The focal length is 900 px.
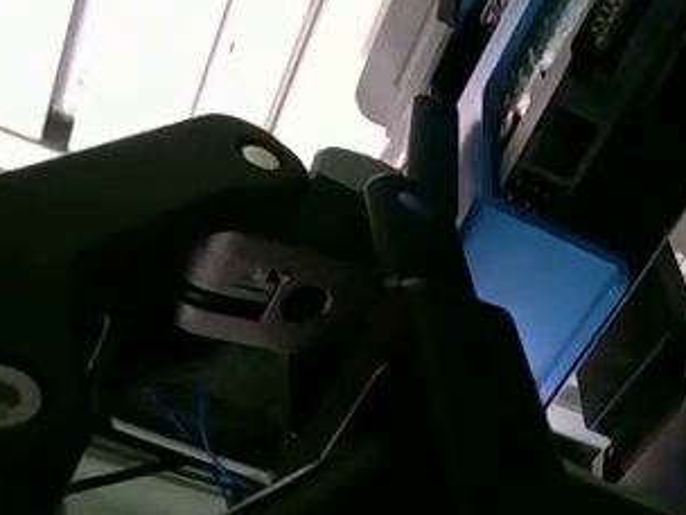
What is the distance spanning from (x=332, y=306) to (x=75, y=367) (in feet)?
0.150

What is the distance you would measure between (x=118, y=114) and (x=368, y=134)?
7.7 centimetres

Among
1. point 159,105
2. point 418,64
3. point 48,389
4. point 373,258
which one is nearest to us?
point 48,389

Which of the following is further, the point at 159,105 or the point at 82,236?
the point at 159,105

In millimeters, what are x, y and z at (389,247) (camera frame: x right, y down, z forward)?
(6, -1, 104)

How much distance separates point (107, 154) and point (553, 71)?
0.053m

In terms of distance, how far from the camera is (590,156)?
0.347 feet

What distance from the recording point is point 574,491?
8.2 cm

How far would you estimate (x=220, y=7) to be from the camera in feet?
0.859

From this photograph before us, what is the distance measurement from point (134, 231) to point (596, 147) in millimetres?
54

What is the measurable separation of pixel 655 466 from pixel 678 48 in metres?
0.052

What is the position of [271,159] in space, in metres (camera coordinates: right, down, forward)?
(-0.008, -0.012, 0.113)

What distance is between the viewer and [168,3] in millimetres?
263

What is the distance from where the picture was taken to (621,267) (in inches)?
4.33

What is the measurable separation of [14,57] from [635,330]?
8.59 inches

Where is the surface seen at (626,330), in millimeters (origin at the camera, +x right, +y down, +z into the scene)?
(41, 11, 126)

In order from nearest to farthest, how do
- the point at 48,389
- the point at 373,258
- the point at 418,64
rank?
the point at 48,389 < the point at 373,258 < the point at 418,64

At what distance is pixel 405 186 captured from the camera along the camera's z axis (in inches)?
4.70

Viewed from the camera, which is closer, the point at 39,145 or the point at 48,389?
the point at 48,389

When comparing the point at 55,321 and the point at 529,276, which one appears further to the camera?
the point at 529,276

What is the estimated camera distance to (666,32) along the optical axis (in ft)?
0.319

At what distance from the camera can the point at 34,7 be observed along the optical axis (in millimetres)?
269

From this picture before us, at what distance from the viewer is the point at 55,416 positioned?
0.069m
